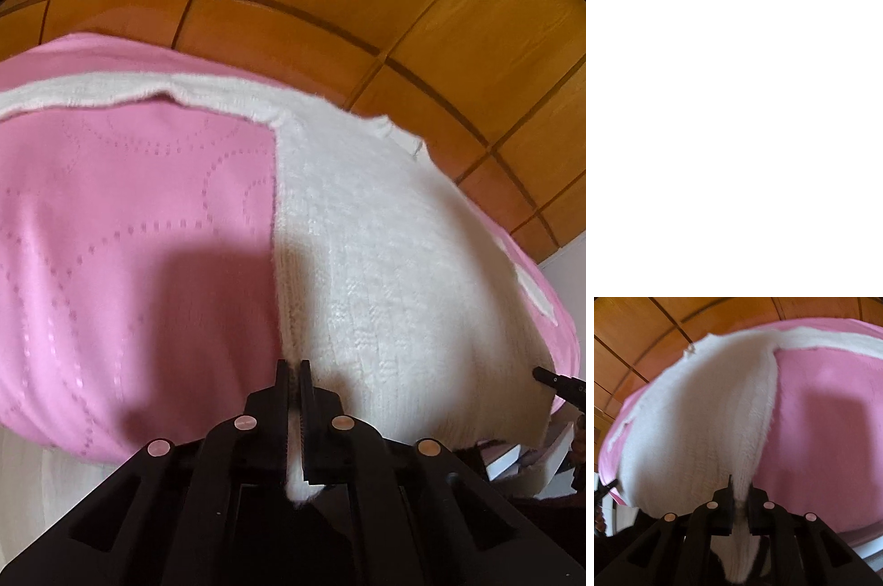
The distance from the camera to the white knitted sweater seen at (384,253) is 23.1 centimetres.
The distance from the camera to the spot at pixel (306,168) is 23.6 centimetres.
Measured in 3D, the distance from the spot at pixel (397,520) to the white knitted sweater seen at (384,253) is 21.4 centimetres.
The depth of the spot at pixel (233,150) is 21.4 centimetres.
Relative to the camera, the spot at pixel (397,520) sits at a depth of 4.2 centimetres.
